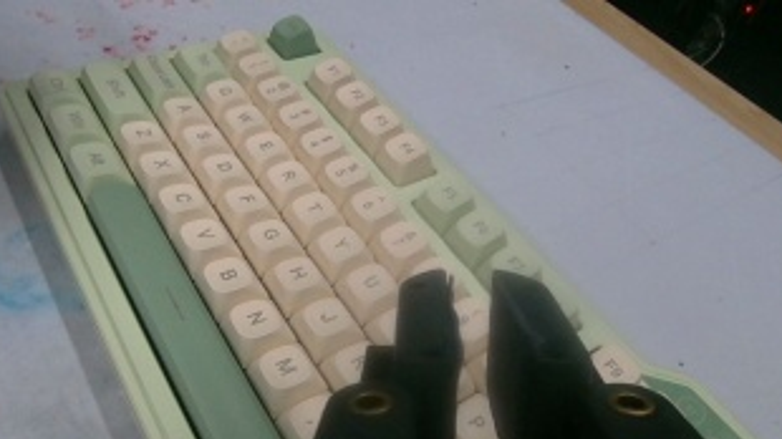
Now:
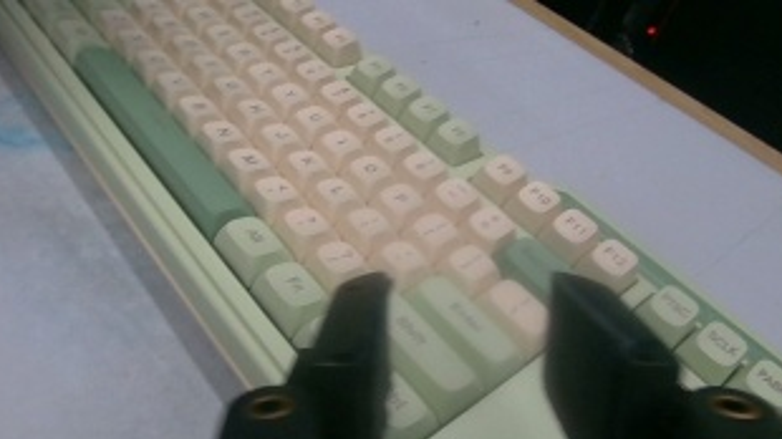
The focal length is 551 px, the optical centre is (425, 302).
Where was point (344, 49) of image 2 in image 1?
[411, 164]
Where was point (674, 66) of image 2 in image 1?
[771, 51]
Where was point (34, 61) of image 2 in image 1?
[43, 197]
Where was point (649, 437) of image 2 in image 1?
on the gripper
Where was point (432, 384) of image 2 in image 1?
out of view
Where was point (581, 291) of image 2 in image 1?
on the gripper
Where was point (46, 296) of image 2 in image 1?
out of view
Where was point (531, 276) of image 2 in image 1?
out of view
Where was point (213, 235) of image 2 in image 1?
out of view
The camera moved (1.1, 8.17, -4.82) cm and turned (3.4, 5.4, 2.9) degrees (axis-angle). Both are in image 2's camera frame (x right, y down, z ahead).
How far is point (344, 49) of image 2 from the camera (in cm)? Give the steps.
In image 1: (411, 164)
Lens distortion: small
Corrected for the turn = (411, 164) rotated by (-3.4, -5.4, -2.9) degrees = (353, 200)
Parallax in y = 200 - 49 = 151 px
Pixels from centre = 200 - 302 = -102 px
Depth = (focal length * move down - pixels from centre * move ahead) / parallax = (551 * 8.17 - (-102) * (-4.82)) / 151 = (4501.67 - 491.64) / 151 = 4010.03 / 151 = 26.6 cm
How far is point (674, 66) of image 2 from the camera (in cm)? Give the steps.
In image 1: (771, 51)
Lens distortion: small
Corrected for the turn = (771, 51) rotated by (-3.4, -5.4, -2.9) degrees = (684, 86)
Parallax in y = 86 - 66 = 20 px
Pixels from centre = 86 - 302 = -216 px
Depth = (focal length * move down - pixels from centre * move ahead) / parallax = (551 * 8.17 - (-216) * (-4.82)) / 20 = (4501.67 - 1041.12) / 20 = 3460.55 / 20 = 173.0 cm
